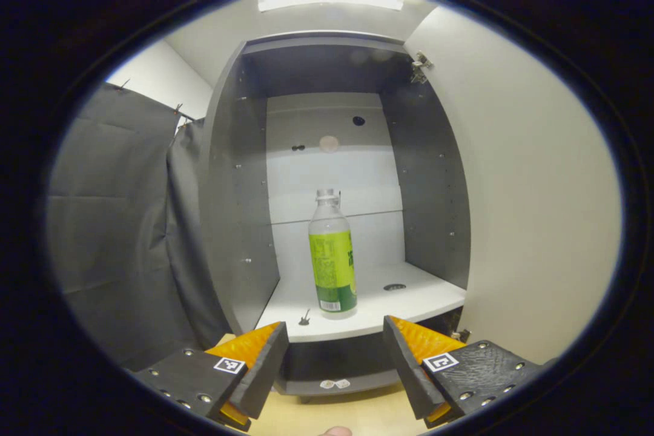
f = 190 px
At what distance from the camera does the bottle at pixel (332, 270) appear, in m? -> 0.272 meters.
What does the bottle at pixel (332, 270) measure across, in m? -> 0.059 meters.
